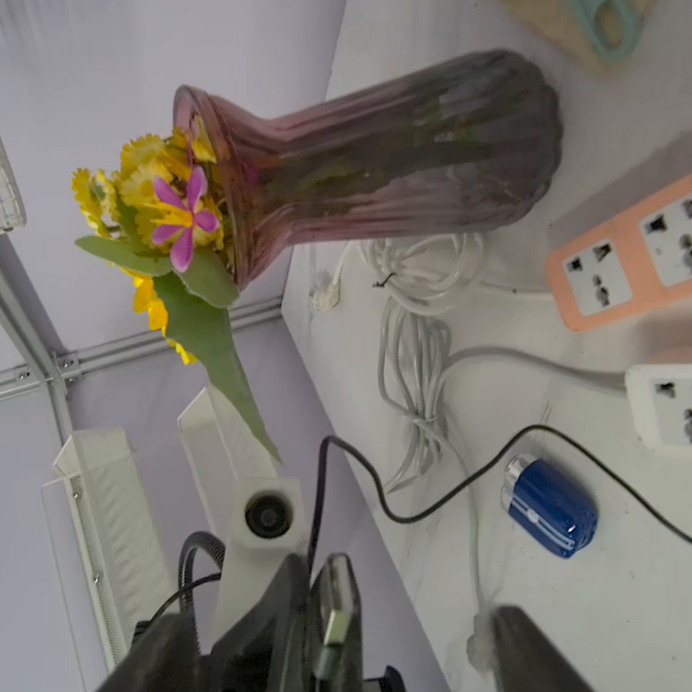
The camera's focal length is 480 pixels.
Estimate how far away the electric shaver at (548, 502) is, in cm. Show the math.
Real span ≈ 5.3 cm
Endpoints: (524, 529), (573, 477)
Span in pixels = √((573 - 524)² + (529 - 477)²) = 71 px
Depth = focal length × real span / span in pixels = 480 × 5.3 / 71 = 35.8 cm
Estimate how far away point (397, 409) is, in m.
0.513
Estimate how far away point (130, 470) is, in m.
0.655
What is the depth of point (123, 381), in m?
0.825
